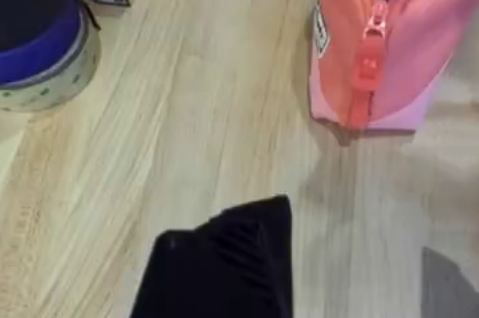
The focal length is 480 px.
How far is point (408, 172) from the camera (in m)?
0.33
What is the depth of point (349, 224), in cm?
31.0
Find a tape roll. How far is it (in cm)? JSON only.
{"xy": [44, 90], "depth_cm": 32.4}
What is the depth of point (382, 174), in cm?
32.5
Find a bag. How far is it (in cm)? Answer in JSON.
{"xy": [386, 41], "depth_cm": 26.7}
